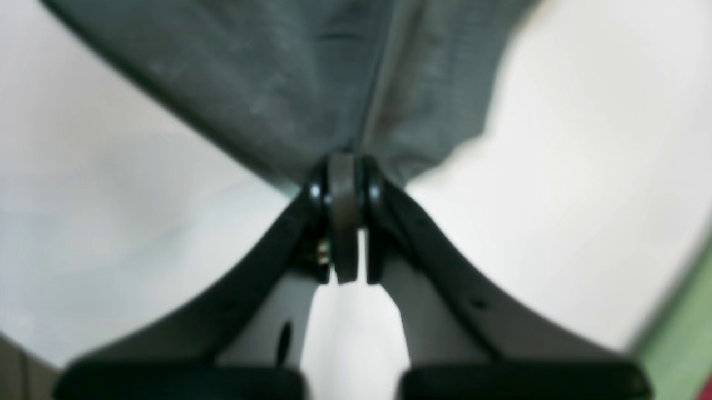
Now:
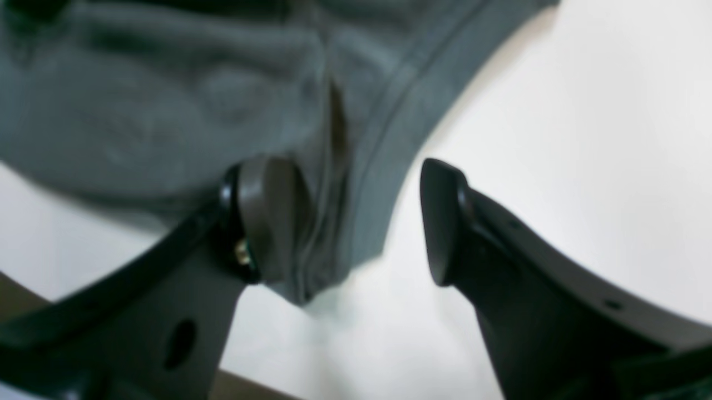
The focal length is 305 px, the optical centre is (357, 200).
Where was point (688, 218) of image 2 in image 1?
[529, 183]
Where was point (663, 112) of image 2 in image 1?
[507, 72]
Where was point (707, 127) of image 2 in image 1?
[544, 96]
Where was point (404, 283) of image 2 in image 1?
[240, 220]
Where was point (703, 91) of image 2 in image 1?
[541, 61]
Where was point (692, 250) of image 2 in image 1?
[533, 217]
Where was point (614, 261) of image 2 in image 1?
[465, 219]
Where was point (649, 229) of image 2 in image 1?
[496, 189]
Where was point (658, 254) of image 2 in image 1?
[504, 217]
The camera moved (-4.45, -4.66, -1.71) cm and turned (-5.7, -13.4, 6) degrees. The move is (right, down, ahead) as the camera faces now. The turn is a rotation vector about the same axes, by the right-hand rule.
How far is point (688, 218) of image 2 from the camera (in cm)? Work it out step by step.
Same point in image 1: (529, 183)
Lens distortion: small
Corrected for the turn = (529, 183) rotated by (5.7, 13.4, -6) degrees = (638, 120)
Shift in y = 120 - 218 = -98 px
Pixels from centre = 120 - 200 = -80 px
Depth = (focal length · move down - pixels from centre · move ahead) / shift = (305 · (-4.66) - (-80) · (-1.71)) / (-98) = (-1421.3 - 136.8) / (-98) = -1558.1 / (-98) = 15.9 cm
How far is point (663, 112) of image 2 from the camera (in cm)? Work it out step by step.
Same point in image 1: (507, 72)
Lens distortion: small
Corrected for the turn = (507, 72) rotated by (5.7, 13.4, -6) degrees = (601, -13)
Shift in y = -13 - 112 = -125 px
Pixels from centre = -13 - 200 = -213 px
Depth = (focal length · move down - pixels from centre · move ahead) / shift = (305 · (-4.66) - (-213) · (-1.71)) / (-125) = (-1421.3 - 364.23) / (-125) = -1785.53 / (-125) = 14.3 cm
